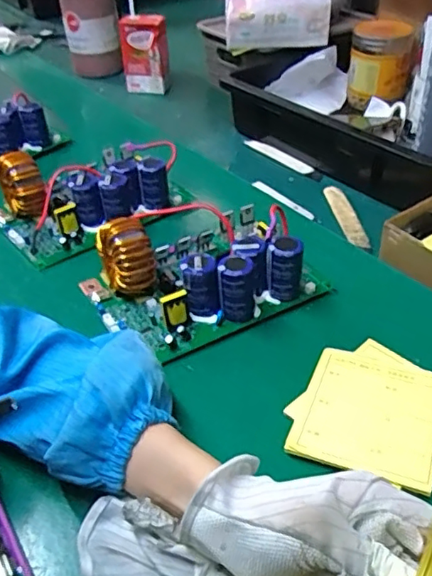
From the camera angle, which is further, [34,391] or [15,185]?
[15,185]

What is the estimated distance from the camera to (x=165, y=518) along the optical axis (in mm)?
311

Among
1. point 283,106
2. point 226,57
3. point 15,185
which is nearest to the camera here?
point 15,185

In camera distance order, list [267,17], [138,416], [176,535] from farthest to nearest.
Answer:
1. [267,17]
2. [138,416]
3. [176,535]

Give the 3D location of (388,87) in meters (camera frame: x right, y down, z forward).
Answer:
(0.249, -0.289, 0.825)

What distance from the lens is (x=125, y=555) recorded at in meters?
0.318

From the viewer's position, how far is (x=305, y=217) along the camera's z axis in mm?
607

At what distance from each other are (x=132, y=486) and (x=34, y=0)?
1.436 meters

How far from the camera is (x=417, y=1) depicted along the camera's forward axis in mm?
821

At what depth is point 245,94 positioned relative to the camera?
0.743 meters

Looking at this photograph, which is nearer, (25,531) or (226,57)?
(25,531)

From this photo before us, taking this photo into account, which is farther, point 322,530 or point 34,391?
point 34,391

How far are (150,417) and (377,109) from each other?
57.7 centimetres

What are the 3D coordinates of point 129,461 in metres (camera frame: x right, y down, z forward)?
(-0.051, 0.104, 0.335)

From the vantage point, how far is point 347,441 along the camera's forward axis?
375 millimetres

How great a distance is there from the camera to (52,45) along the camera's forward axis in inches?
49.39

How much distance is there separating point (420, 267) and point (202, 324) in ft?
0.665

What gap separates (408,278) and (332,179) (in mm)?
217

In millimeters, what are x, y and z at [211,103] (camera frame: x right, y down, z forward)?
(-7, -302, 947)

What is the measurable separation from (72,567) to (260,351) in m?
0.215

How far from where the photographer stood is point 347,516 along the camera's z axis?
0.888 ft

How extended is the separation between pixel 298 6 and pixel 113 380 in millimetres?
661

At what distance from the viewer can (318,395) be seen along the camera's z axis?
16.09 inches
